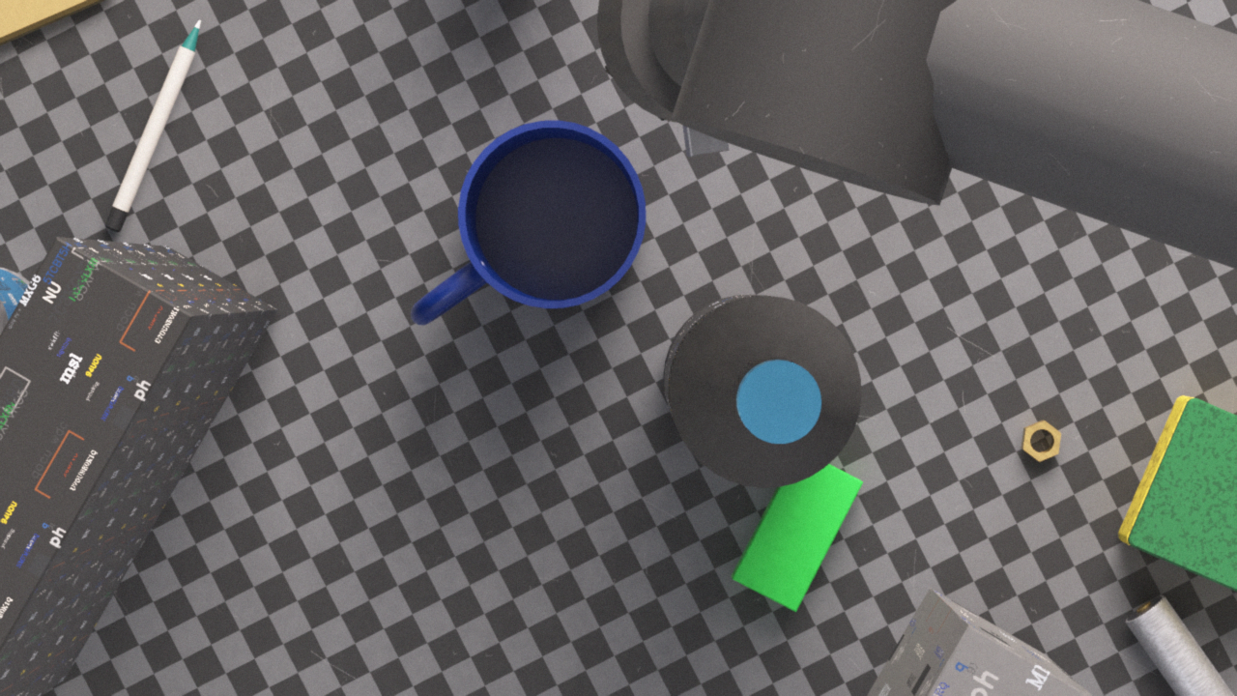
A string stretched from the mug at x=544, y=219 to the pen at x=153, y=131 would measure 0.18 m.
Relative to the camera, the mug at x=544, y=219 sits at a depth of 1.49 m.
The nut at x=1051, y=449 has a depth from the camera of 1.49 m.
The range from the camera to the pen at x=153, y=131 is 1.49 m.
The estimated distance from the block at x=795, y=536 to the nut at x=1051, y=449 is 0.12 m.
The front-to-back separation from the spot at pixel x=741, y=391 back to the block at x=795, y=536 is 0.28 m.
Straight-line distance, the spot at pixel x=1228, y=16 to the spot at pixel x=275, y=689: 0.53 m.
